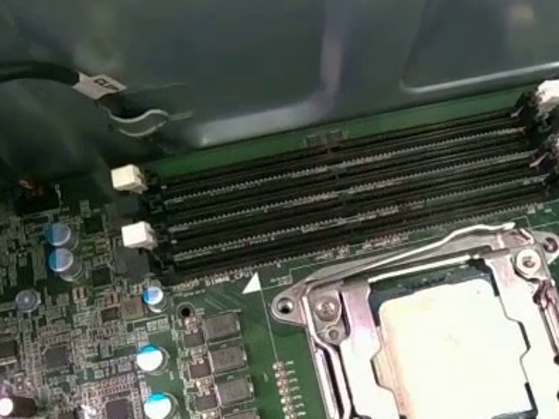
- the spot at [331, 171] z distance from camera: 8 inches
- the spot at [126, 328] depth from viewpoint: 7 inches
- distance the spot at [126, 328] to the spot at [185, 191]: 2 inches
